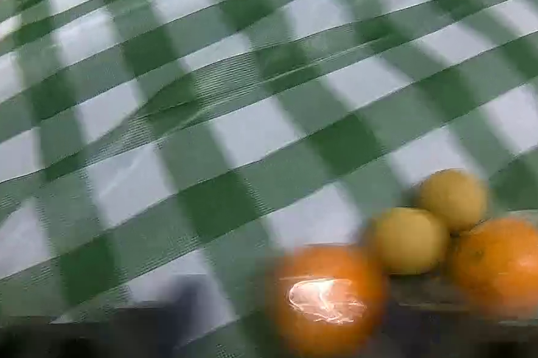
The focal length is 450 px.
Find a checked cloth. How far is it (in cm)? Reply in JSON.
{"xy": [139, 29], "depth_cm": 23.2}
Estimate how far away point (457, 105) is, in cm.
20.3
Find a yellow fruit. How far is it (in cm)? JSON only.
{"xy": [410, 240], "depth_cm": 15.3}
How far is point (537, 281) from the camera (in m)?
0.135
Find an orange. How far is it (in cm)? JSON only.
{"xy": [504, 265], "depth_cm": 13.5}
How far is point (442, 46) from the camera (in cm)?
22.4
